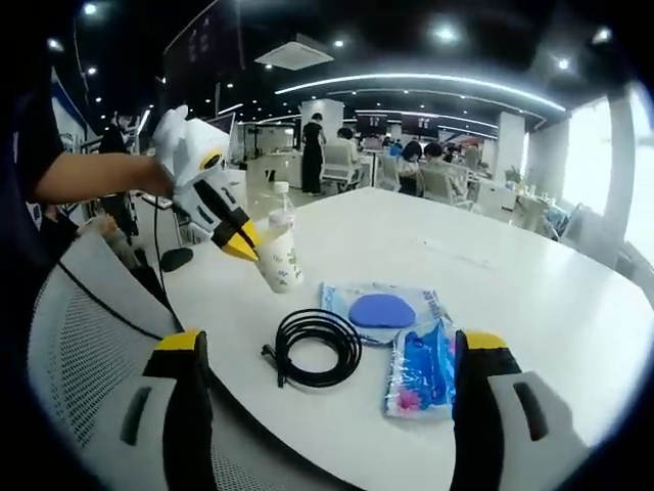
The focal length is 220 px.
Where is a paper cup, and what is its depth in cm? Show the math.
Location: (278, 265)
Edge pixels: (257, 267), (297, 256)
Apparent span = √((297 − 257)² + (267 − 256)²) = 41 px
True span ≈ 5.6 cm
Distance from the camera = focal length × true span ÷ apparent span = 220 × 5.6 ÷ 41 = 30.0 cm
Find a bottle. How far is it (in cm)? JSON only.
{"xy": [282, 217], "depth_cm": 44.5}
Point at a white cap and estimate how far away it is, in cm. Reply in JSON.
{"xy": [280, 186], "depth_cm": 43.3}
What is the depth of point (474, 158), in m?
4.176
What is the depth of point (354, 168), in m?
2.985
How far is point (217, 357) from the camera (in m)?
0.244
